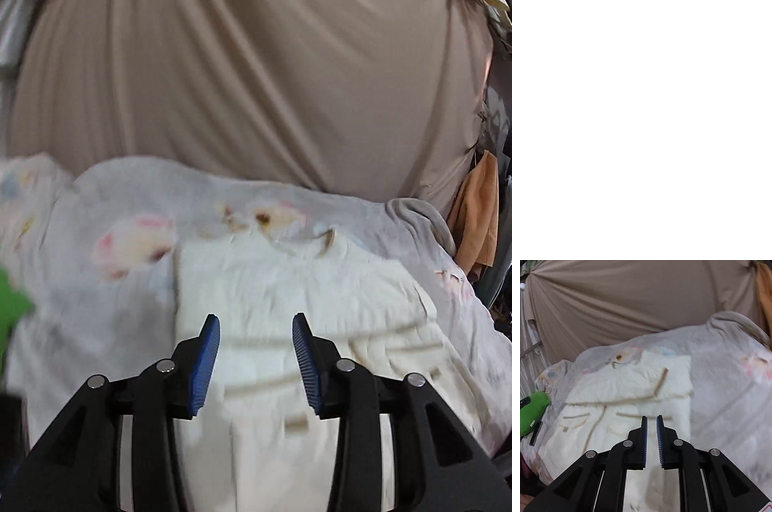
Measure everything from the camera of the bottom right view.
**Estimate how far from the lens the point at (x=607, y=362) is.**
Close to 64.6 centimetres.

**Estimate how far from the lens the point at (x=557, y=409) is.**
Close to 53.7 centimetres.

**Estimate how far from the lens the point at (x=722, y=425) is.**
Close to 22.0 centimetres.

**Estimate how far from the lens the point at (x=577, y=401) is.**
Close to 42.0 centimetres.

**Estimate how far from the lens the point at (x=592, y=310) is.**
Close to 56.4 centimetres.

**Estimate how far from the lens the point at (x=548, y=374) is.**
Close to 74.7 centimetres.

